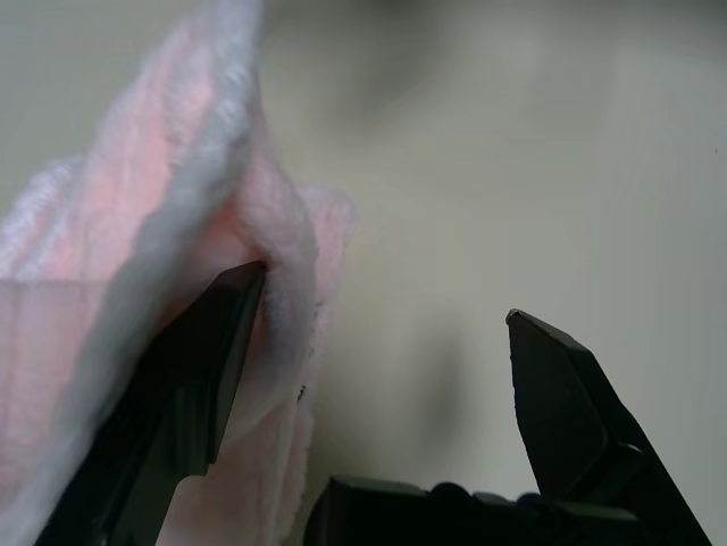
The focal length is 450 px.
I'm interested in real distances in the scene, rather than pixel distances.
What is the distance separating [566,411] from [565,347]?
1.4 centimetres

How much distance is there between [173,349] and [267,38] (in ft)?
0.870

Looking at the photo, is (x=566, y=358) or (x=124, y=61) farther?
(x=124, y=61)

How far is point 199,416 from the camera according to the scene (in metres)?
0.081

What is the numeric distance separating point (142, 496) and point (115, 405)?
0.048ft

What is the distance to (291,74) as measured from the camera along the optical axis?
0.901ft

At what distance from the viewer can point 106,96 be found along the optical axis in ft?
0.892

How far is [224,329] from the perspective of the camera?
0.094 m

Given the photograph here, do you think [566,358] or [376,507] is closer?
[376,507]

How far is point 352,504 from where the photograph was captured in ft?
0.205

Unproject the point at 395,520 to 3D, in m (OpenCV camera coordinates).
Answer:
(0.004, 0.034, 0.061)

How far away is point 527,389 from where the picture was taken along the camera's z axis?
0.365 ft

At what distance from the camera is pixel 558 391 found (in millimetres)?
98

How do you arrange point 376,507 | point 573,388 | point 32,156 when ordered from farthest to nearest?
1. point 32,156
2. point 573,388
3. point 376,507

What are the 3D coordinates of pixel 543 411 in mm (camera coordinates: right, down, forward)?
(41, 31, 102)

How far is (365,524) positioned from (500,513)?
0.067 feet

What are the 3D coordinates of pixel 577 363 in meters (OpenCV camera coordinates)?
(0.046, 0.019, 0.095)

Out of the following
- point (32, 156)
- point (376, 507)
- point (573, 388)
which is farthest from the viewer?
point (32, 156)

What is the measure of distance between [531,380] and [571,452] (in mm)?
23

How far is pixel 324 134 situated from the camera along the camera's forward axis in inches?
10.13

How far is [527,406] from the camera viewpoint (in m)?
0.110

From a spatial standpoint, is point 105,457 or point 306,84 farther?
point 306,84
